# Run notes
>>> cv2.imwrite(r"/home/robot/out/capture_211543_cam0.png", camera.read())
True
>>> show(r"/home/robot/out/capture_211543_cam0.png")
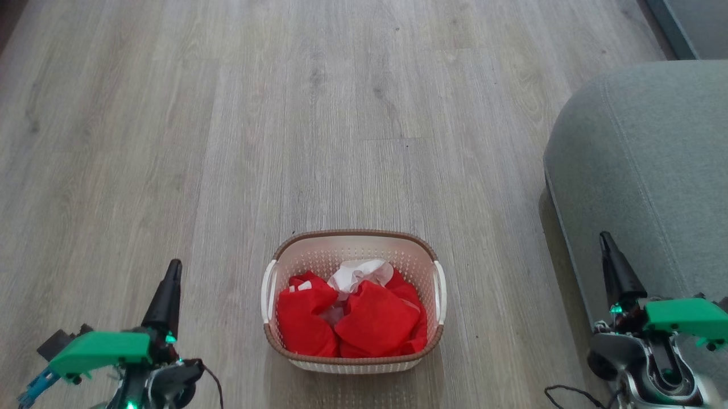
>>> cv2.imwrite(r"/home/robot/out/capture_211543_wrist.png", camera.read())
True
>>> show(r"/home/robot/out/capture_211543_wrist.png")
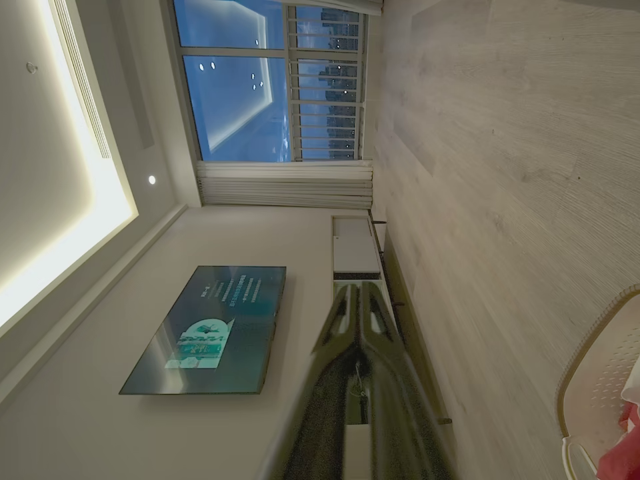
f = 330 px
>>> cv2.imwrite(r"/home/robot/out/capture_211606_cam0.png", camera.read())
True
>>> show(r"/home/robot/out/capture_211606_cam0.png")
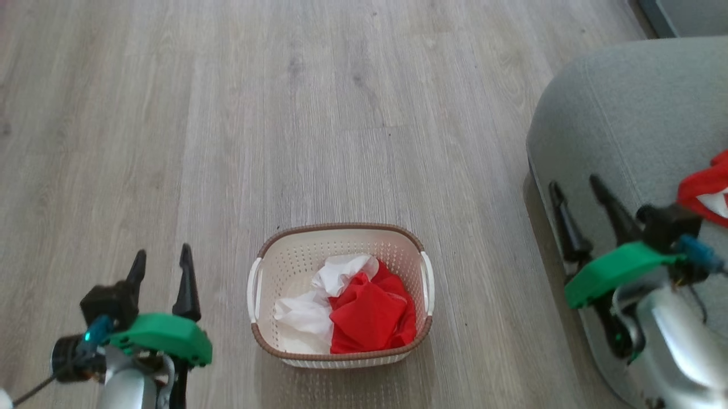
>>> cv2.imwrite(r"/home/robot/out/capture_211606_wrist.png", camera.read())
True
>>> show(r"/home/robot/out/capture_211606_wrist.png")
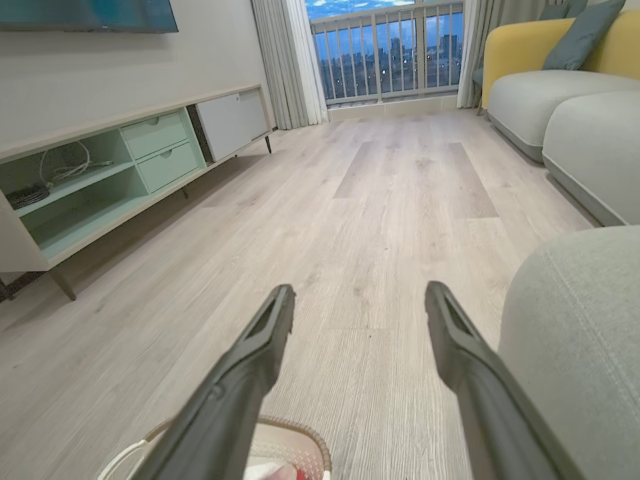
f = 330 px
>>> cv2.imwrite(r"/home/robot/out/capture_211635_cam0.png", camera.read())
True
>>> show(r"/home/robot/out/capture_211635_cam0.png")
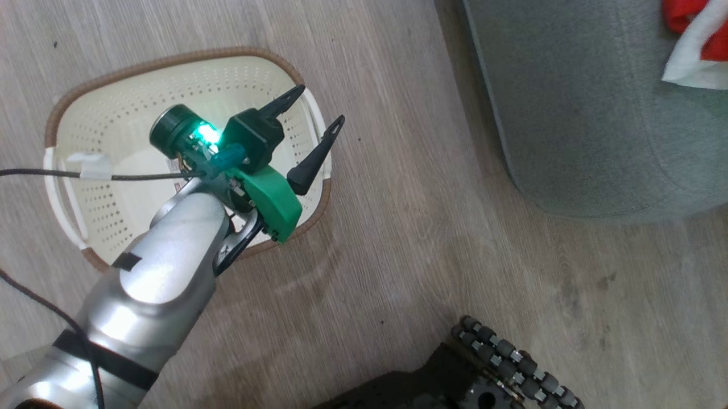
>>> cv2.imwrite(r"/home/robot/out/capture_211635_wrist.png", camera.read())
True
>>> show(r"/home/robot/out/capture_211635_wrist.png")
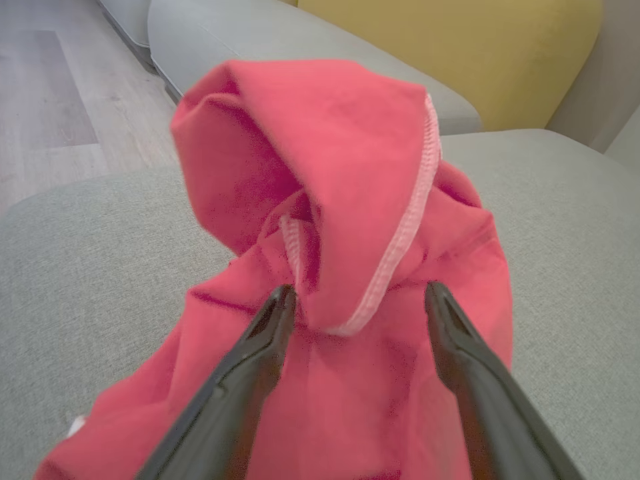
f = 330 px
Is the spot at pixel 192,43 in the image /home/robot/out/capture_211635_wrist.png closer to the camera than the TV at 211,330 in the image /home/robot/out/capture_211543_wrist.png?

yep

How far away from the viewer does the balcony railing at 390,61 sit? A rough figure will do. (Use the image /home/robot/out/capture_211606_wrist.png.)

3.6 m

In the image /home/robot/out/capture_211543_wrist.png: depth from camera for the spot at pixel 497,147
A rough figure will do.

1.0 m

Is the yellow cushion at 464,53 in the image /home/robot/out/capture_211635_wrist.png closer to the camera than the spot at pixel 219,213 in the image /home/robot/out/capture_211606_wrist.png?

yep

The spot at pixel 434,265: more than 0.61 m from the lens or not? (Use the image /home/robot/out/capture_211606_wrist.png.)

yep

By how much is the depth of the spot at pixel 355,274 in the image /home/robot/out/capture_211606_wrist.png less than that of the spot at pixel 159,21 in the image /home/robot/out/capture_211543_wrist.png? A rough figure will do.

2.1 m

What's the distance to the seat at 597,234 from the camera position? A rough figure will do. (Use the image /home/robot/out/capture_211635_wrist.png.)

0.4 m

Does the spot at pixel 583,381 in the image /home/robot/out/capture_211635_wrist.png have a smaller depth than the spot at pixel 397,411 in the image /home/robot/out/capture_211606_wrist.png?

yep

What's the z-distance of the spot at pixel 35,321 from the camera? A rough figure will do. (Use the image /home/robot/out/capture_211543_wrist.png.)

2.3 m

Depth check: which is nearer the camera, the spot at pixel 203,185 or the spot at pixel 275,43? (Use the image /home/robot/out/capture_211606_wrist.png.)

the spot at pixel 203,185

